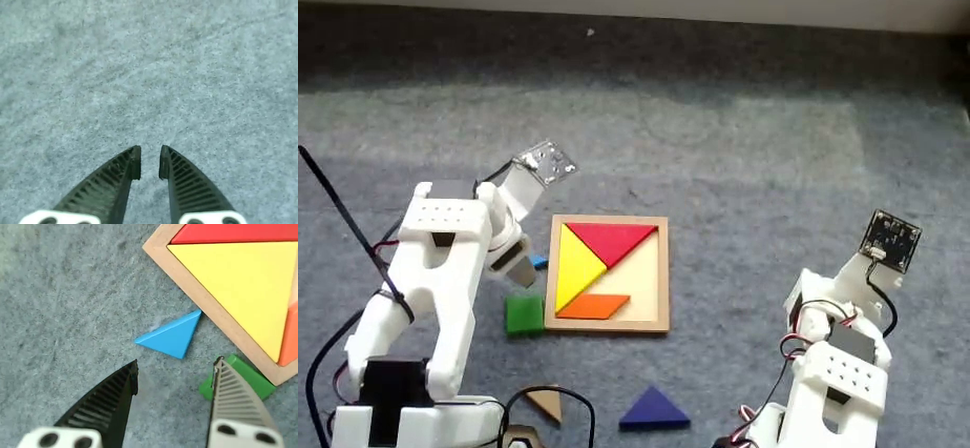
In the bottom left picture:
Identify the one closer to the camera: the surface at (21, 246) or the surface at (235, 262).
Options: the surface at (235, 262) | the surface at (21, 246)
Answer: the surface at (235, 262)
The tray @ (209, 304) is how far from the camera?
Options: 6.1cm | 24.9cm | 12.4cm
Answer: 12.4cm
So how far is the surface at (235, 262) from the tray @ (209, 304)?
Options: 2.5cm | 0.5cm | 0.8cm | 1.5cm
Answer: 2.5cm
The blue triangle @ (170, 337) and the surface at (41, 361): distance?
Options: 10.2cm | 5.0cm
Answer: 10.2cm
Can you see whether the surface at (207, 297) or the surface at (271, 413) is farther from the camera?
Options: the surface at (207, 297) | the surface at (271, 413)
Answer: the surface at (271, 413)
